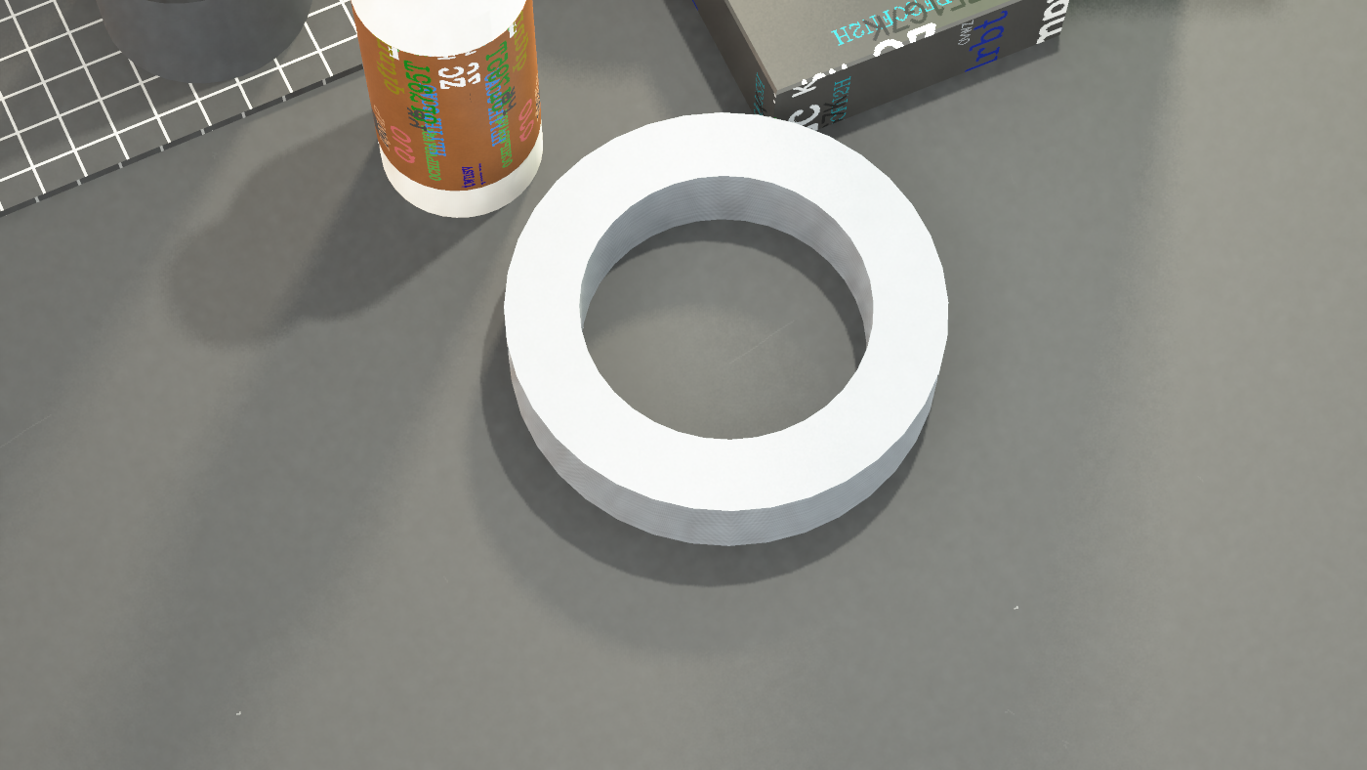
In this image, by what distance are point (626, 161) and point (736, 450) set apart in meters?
0.088

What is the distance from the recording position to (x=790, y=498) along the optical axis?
0.633 m

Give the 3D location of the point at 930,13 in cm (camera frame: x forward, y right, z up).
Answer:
(68.7, 6.7, 10.0)

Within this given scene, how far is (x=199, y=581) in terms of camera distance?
647mm

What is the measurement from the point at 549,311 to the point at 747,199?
66mm

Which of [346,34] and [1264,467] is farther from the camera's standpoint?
[346,34]

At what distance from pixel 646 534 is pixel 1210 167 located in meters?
0.189

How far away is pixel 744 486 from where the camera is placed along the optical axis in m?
0.634

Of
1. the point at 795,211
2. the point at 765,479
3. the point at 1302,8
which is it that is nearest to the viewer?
the point at 765,479

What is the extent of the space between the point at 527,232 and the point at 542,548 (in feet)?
0.272

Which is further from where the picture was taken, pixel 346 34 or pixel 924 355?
pixel 346 34

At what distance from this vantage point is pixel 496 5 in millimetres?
609

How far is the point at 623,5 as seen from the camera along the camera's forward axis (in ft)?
2.367

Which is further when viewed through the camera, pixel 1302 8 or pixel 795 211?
pixel 1302 8

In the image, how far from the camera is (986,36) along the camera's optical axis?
70.0 cm

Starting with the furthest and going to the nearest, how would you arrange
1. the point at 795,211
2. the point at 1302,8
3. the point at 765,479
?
the point at 1302,8 → the point at 795,211 → the point at 765,479

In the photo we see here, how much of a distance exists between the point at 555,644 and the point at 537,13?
18.8 centimetres

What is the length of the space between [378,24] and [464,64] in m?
0.023

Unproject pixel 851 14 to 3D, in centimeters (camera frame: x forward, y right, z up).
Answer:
(68.7, 4.5, 10.0)

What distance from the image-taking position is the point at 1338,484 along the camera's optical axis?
2.172 feet

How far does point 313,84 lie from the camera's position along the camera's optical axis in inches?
27.83

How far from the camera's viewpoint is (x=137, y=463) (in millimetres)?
661

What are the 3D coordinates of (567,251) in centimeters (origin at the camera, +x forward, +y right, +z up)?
(66.1, -3.0, 3.5)
